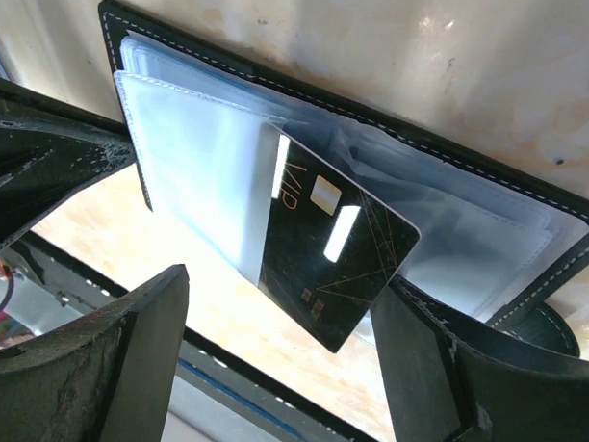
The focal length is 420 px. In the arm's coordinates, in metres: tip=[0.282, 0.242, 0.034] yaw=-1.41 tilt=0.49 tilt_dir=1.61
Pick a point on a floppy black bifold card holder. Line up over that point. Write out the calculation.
Floppy black bifold card holder: pixel (123, 22)
Spot straight below the gripper: (282, 265)
Error right in the picture ≈ -0.062 m
Error up in the picture ≈ 0.070 m
Picture right, in the arm's axes = (cos(yaw), sin(yaw)) = (cos(-1.41), sin(-1.41)) = (0.160, -0.987)
Picture up, in the arm's axes = (-sin(yaw), cos(yaw)) = (0.987, 0.160)
Move = error right × picture right + error up × picture up = -0.062 × (0.160, -0.987) + 0.070 × (0.987, 0.160) = (0.059, 0.072) m
New position = tip + move = (0.282, 0.242) + (0.059, 0.072) = (0.341, 0.314) m
Distance to move = √(0.059² + 0.072²) = 0.093 m
Lined up before the move (within 0.02 m)? 0.093 ≥ 0.02, so no
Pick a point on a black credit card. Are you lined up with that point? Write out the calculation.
Black credit card: pixel (339, 244)
Spot straight below the gripper: (282, 265)
Error right in the picture ≈ 0.020 m
Error up in the picture ≈ 0.025 m
Picture right, in the arm's axes = (cos(yaw), sin(yaw)) = (cos(-1.41), sin(-1.41)) = (0.160, -0.987)
Picture up, in the arm's axes = (-sin(yaw), cos(yaw)) = (0.987, 0.160)
Move = error right × picture right + error up × picture up = 0.020 × (0.160, -0.987) + 0.025 × (0.987, 0.160) = (0.028, -0.016) m
New position = tip + move = (0.282, 0.242) + (0.028, -0.016) = (0.310, 0.226) m
Distance to move = √(0.028² + (-0.016)²) = 0.032 m
Lined up (within 0.02 m)? 0.032 ≥ 0.02, so no
